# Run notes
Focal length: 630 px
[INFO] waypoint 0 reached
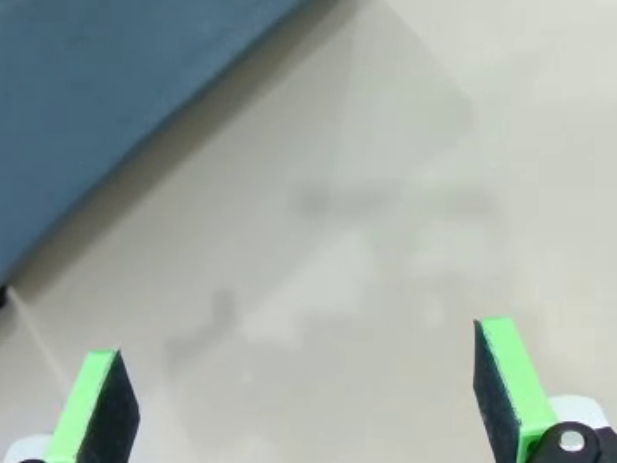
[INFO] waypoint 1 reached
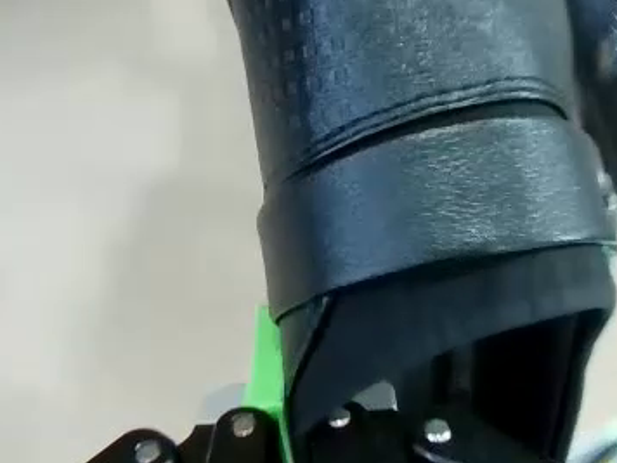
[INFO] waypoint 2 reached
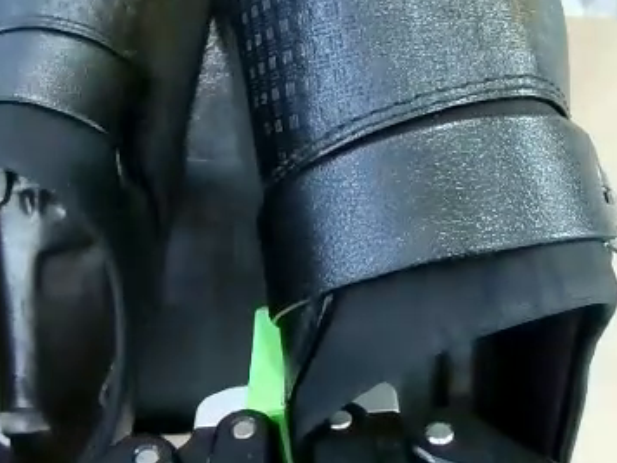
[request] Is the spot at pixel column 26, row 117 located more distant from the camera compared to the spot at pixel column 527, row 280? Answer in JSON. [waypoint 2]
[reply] {"answer": true}
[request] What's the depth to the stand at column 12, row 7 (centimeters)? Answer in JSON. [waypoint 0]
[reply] {"answer_cm": 20.3}
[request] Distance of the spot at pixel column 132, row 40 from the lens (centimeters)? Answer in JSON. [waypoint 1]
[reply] {"answer_cm": 33.2}
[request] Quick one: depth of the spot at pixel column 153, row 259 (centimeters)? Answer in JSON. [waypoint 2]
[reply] {"answer_cm": 16.8}
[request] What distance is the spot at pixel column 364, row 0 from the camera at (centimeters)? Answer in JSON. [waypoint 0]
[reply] {"answer_cm": 26.2}
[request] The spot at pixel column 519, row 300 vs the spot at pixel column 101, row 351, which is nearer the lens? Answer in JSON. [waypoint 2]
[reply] {"answer": "spot at pixel column 519, row 300"}
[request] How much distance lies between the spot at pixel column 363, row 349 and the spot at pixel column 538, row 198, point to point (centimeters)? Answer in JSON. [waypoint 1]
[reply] {"answer_cm": 3.7}
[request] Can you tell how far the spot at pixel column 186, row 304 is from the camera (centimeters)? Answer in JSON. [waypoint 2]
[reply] {"answer_cm": 24.0}
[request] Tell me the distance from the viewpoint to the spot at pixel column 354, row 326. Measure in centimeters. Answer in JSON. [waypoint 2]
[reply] {"answer_cm": 10.1}
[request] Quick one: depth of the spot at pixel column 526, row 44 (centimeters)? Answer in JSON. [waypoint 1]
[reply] {"answer_cm": 10.2}
